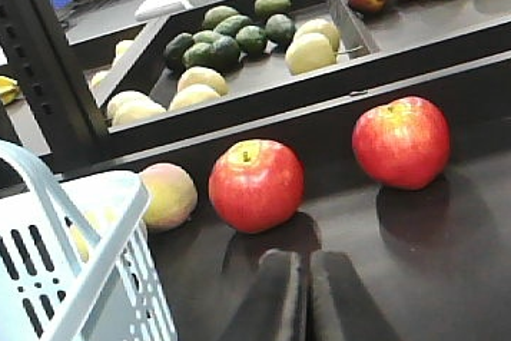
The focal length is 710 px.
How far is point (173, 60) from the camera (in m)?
1.364
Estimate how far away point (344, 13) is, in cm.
129.5
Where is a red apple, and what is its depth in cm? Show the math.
Position in the image: (400, 141)
Edge pixels: (358, 161), (448, 131)
Size in the image = sqrt((448 - 358)^2 + (161 - 131)^2) = 95 px
Physical size ≈ 9.4 cm
Distance = focal length * physical size / size in the image = 710 * 9.4 / 95 = 70.3 cm
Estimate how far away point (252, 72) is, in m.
1.245
